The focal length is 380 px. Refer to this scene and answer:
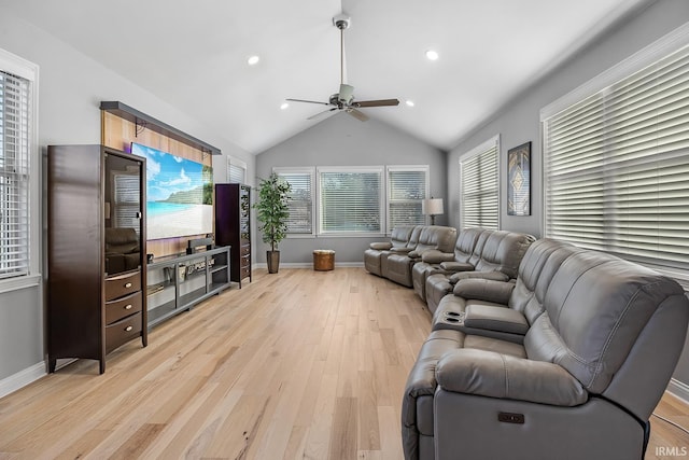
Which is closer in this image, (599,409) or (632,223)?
(599,409)

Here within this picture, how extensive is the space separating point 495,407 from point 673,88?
7.85 ft

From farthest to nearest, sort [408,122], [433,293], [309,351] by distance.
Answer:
[408,122] → [433,293] → [309,351]

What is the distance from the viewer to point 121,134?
12.3 feet

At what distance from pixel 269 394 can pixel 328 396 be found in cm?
39

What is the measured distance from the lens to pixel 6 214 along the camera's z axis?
256 centimetres

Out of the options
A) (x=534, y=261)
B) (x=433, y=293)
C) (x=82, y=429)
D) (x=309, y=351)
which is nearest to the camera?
(x=82, y=429)

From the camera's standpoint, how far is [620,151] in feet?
9.52

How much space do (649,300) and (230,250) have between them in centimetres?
557

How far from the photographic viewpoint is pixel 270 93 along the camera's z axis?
5.71m

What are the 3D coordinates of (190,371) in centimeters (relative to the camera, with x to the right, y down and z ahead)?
(-117, 107, 287)

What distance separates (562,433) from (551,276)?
106 cm

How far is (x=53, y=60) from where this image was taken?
9.50 ft

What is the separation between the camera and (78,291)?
2.81 meters

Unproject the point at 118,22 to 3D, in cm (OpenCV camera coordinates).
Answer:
(-183, -169, 308)

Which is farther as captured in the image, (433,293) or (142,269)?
(433,293)

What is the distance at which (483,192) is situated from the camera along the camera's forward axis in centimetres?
611

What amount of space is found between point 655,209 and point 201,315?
4396 millimetres

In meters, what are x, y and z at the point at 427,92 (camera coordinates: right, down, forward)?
(1.23, -2.03, 5.61)

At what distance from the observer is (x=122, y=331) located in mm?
3078

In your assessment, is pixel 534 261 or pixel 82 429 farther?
pixel 534 261

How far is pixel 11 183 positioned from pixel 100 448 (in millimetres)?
1873

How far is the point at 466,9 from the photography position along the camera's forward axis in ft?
11.3
